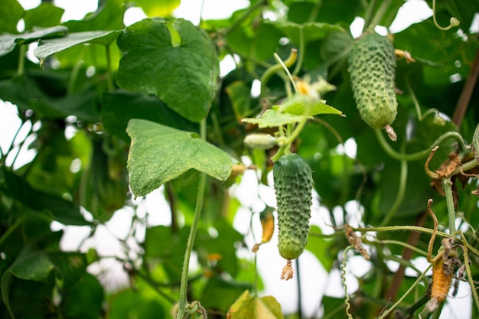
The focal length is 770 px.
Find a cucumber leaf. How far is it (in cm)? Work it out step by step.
Position in the image: (170, 156)
Opposite edges: (128, 153), (236, 161)
Apparent span = sqrt((236 - 128)^2 + (161 - 153)^2) = 108 px
Real span: about 8.6 cm
Depth = focal length * real span / apparent span = 770 * 8.6 / 108 = 61.3 cm
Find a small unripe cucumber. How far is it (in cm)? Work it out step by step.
Position in the image: (292, 203)
Opposite edges: (292, 258), (293, 154)
Apparent span = sqrt((293 - 292)^2 + (258 - 154)^2) = 104 px
Real span: about 8.4 cm
Depth = focal length * real span / apparent span = 770 * 8.4 / 104 = 62.2 cm
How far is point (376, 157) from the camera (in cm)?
90.8
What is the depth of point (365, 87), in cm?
67.9
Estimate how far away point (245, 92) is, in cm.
87.0
